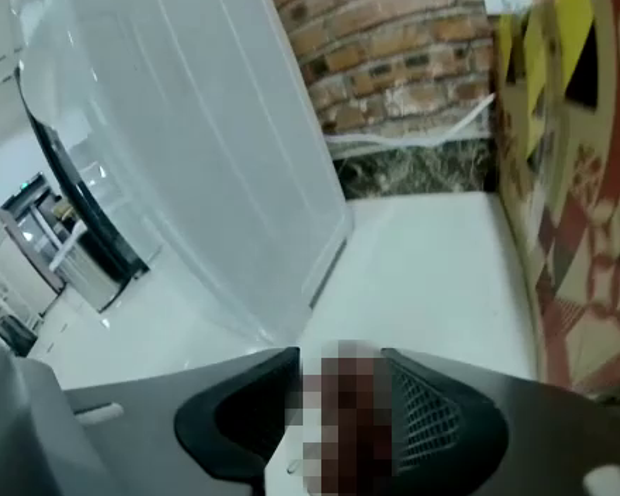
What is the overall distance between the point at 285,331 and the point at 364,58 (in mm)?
502

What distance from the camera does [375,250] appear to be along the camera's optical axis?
0.375 meters

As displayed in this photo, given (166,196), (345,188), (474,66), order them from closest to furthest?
(166,196)
(474,66)
(345,188)

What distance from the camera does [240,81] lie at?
0.203 metres

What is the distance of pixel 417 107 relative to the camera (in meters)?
0.336

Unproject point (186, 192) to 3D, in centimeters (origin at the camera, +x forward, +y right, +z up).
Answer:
(18.2, -11.4, 5.0)

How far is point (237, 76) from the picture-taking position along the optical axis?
199 millimetres

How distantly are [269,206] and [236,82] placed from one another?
0.495ft

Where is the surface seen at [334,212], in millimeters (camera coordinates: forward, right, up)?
(379, 44, 65)

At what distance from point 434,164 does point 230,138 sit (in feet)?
1.259

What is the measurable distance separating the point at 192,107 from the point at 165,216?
105 millimetres

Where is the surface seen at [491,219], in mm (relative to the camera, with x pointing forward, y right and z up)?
(298, 319, 51)

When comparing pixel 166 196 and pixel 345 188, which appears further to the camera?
pixel 345 188

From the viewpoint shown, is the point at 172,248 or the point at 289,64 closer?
the point at 172,248

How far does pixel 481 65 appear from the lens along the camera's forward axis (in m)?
0.223

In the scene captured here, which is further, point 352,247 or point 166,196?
point 352,247

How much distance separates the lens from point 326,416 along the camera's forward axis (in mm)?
206

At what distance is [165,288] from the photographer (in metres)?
0.588

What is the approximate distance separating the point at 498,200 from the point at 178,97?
1.697 feet

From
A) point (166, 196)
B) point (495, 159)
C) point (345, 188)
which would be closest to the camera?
point (166, 196)

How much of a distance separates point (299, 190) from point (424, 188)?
299 mm

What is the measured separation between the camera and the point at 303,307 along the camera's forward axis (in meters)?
0.320

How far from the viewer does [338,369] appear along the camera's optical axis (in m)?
0.247
